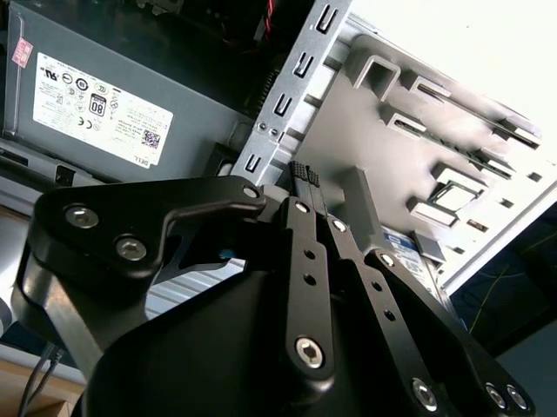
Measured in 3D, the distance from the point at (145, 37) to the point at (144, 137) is 7.0 centimetres.
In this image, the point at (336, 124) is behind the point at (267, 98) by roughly 17.7 centimetres.
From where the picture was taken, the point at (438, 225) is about 39.8 centimetres away.
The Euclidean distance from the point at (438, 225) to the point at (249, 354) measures 38.2 centimetres.
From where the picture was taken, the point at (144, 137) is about 20.8 centimetres away.
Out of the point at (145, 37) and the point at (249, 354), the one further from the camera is the point at (145, 37).
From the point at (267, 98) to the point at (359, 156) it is 21.5 centimetres.
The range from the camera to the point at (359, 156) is 36.9 centimetres.
